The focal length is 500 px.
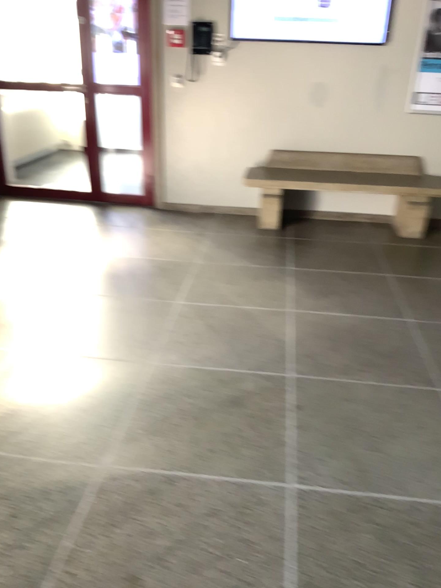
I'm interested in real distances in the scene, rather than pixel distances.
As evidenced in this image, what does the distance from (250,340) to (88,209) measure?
2764 mm

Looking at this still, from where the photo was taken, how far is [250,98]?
4363mm

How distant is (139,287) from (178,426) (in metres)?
1.36

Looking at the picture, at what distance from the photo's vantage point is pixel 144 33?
4293 mm

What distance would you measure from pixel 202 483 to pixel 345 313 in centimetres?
155

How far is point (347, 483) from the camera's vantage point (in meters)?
1.77

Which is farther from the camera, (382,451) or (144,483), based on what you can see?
(382,451)

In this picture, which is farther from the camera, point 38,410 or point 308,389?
point 308,389

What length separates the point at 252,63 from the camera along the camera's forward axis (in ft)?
13.9

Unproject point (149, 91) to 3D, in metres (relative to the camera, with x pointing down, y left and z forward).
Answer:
(-1.82, 0.64, 4.45)

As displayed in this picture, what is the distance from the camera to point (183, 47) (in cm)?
423

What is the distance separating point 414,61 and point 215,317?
2.86 meters

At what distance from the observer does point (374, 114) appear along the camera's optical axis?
14.0 ft

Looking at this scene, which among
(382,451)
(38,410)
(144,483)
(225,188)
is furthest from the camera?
(225,188)

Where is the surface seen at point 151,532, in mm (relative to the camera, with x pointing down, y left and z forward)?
(754, 219, 1571)

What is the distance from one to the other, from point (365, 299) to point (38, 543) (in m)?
2.31

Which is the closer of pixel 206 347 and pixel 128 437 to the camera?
pixel 128 437

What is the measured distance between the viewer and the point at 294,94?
4300 millimetres

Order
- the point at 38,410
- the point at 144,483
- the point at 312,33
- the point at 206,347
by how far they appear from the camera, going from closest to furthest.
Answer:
1. the point at 144,483
2. the point at 38,410
3. the point at 206,347
4. the point at 312,33

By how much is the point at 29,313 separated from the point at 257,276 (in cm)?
149

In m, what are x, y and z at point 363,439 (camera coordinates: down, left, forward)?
(0.58, -0.57, 1.97)

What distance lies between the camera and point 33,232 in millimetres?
4135

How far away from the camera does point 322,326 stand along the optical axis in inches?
110
